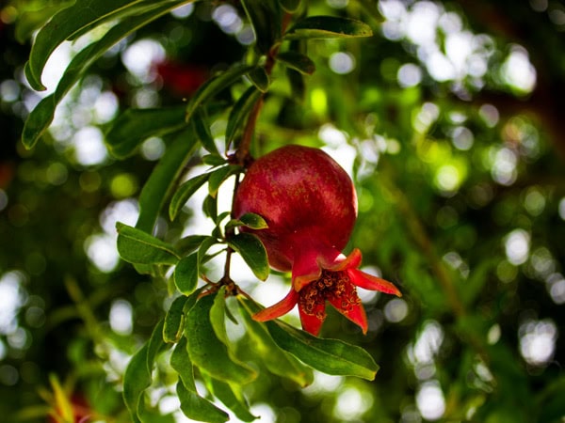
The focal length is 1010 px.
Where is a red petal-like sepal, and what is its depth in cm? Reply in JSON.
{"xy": [372, 282], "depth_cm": 34.5}
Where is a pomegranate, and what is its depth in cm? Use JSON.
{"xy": [309, 233], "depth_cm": 35.2}
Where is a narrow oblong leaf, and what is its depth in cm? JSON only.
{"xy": [319, 349], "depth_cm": 35.0}
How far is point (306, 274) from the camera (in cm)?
34.3
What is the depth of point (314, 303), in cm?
35.4
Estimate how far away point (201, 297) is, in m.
0.353
